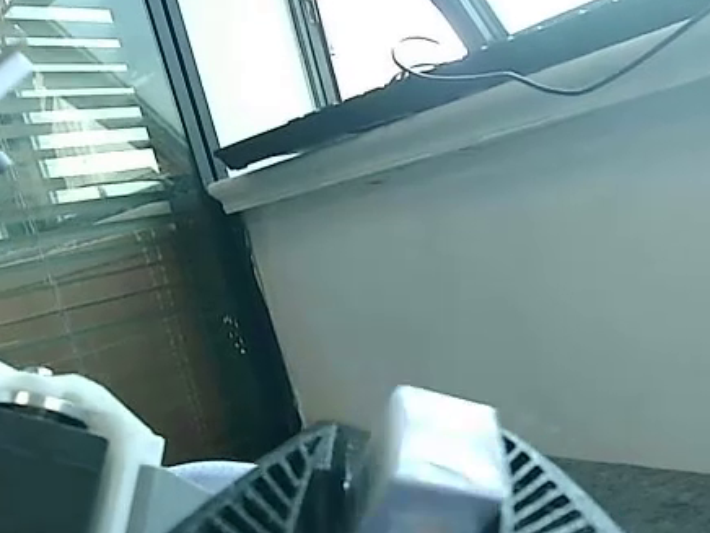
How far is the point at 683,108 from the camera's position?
0.393 metres

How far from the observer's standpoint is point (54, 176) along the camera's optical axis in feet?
2.167

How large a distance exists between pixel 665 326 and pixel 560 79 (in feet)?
0.546

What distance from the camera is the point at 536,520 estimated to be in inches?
3.87

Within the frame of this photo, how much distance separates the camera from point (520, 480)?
108 millimetres

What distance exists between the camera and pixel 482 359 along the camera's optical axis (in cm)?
56.5

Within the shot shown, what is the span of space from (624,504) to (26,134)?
55.6 cm

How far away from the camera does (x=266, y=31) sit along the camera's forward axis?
76.6cm

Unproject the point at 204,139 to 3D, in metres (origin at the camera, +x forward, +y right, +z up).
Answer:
(0.707, -0.140, 0.118)

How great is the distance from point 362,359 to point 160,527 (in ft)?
1.721

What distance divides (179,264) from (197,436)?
6.52 inches

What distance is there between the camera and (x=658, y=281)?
0.439 meters

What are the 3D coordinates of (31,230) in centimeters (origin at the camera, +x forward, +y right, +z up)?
(64.4, -27.1, 2.9)

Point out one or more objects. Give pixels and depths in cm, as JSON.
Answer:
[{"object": "small white block", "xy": [427, 475], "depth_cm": 10.1}]

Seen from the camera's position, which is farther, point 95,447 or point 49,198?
point 49,198

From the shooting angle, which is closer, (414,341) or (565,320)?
(565,320)

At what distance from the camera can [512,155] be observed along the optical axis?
0.481m

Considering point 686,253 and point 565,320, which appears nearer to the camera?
point 686,253
